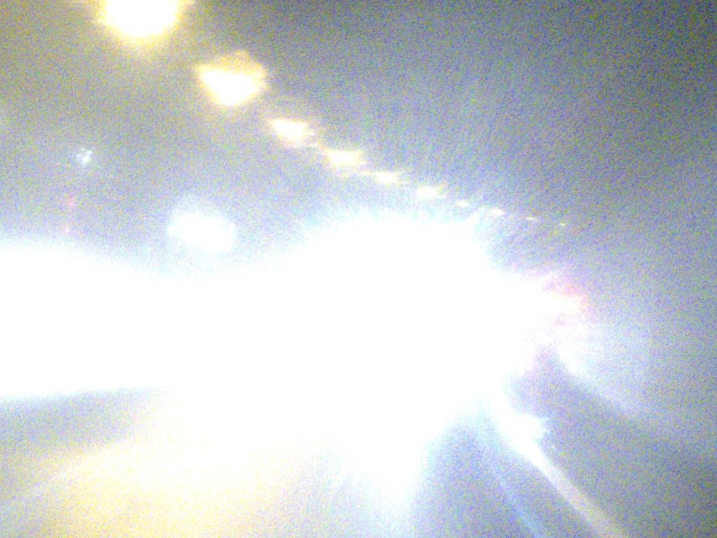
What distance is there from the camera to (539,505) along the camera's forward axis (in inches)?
719

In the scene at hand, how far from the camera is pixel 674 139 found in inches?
987

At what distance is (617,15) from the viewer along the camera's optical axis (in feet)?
88.7

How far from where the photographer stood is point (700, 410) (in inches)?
863

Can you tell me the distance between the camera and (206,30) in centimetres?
3358

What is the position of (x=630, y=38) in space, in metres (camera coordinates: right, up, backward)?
(2.79, 2.36, -26.19)

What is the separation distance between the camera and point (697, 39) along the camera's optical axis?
21834 millimetres

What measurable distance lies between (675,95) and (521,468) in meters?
4.56

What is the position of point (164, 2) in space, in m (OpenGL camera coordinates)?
(-2.29, 3.12, -29.95)

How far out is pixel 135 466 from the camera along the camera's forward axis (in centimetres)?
2191

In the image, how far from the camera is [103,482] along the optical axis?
19.9m

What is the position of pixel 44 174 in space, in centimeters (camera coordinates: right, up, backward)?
(-596, 179, -4811)

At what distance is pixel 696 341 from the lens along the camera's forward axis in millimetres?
23272

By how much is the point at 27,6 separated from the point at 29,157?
50.6ft
